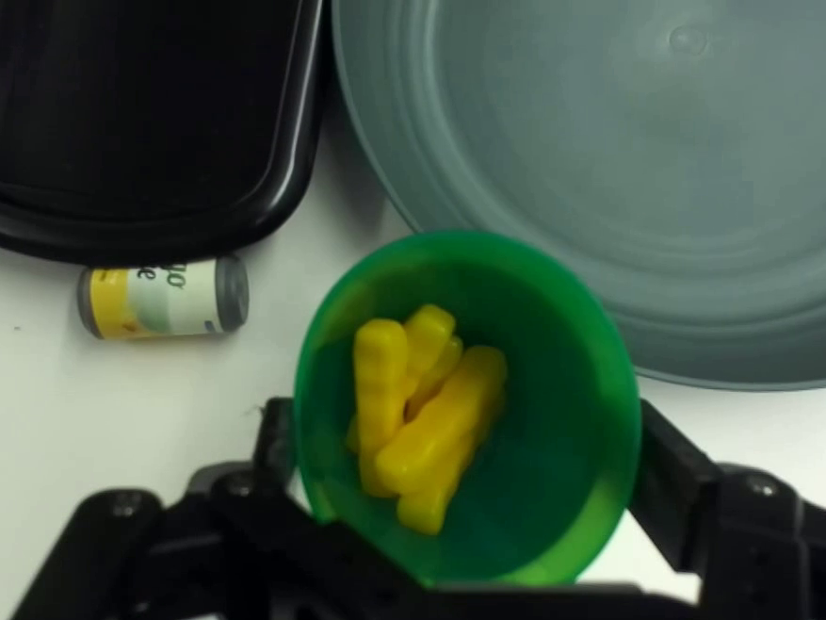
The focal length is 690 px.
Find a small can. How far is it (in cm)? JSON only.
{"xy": [176, 300], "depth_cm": 22.6}
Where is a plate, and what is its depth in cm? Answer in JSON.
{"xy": [674, 138], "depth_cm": 24.6}
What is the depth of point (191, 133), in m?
0.26
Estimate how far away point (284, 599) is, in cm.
10.1
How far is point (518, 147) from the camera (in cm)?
24.8
